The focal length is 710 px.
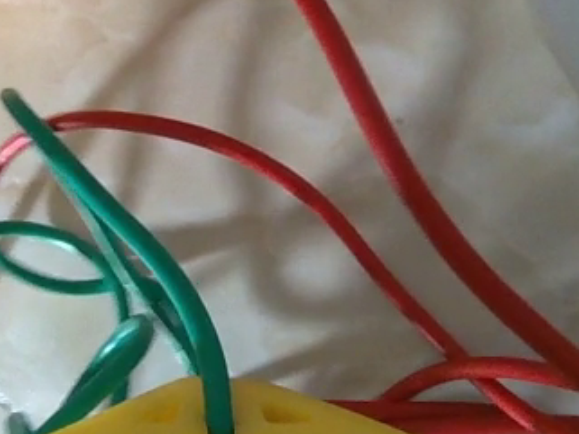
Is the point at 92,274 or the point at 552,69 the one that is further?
the point at 92,274

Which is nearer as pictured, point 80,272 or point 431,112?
point 431,112

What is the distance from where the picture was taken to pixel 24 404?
150 mm

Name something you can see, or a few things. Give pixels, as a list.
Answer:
- red cable (329, 51)
- green cable (76, 182)

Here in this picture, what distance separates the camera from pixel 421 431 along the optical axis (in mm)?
122

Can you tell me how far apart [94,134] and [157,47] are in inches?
0.86

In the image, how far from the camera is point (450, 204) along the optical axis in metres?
0.124

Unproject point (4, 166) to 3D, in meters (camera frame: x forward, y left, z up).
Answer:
(0.143, 0.060, 0.010)

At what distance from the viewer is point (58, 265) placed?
145 mm

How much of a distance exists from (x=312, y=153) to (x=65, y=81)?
0.175 feet

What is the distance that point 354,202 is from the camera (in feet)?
0.420

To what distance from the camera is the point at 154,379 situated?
0.142 m

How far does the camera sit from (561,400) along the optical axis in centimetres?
12.2

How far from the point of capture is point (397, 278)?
128 mm

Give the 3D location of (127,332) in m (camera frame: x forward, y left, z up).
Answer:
(0.132, 0.030, -0.021)

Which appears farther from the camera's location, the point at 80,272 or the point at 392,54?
the point at 80,272

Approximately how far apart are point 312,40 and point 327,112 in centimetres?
1.3
